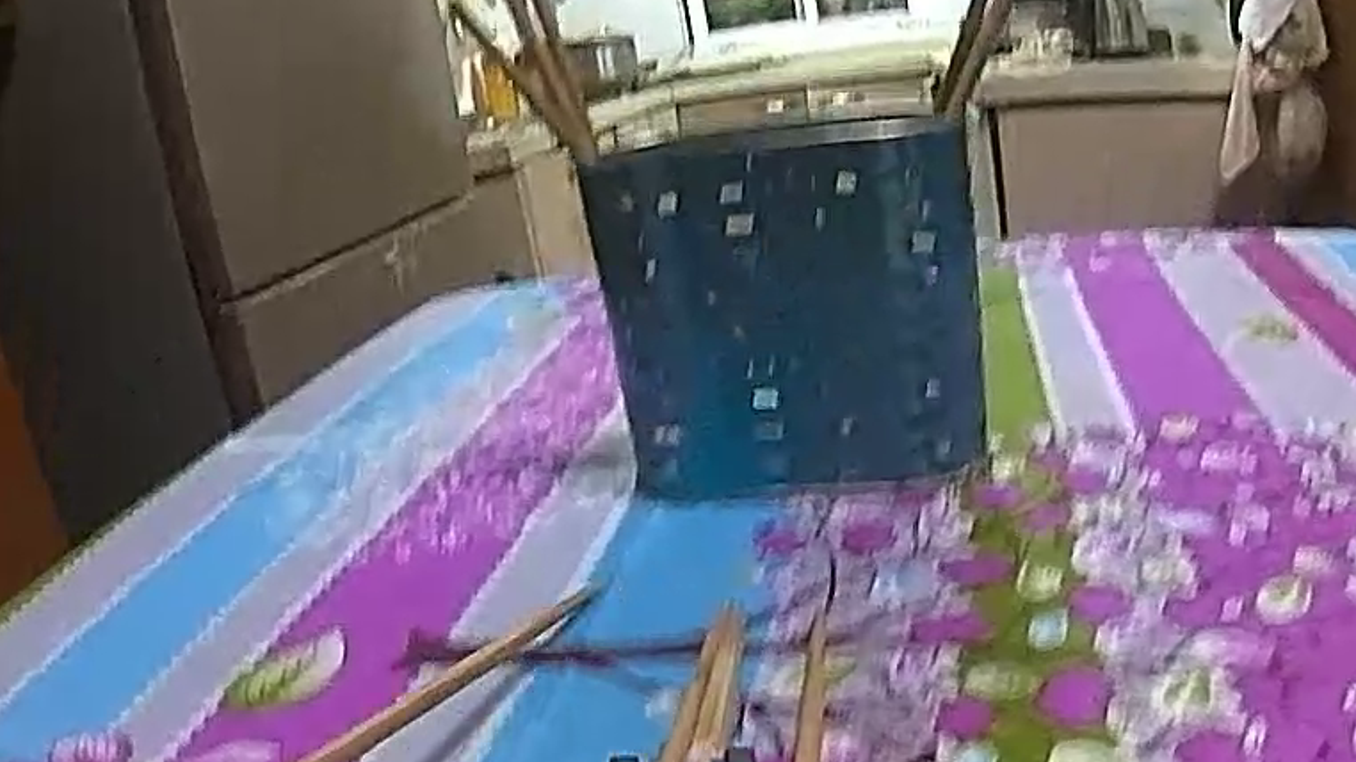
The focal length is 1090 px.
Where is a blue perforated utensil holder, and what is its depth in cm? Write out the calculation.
Location: (789, 282)
Endpoints: (611, 324), (977, 289)
Apparent span = √((977 − 611)² + (324 − 289)²) = 368 px
True span ≈ 14.4 cm
Depth = focal length × true span / apparent span = 1090 × 14.4 / 368 = 42.7 cm
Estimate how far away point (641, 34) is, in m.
3.39
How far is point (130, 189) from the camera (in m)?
0.94
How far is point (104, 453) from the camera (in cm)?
108.5
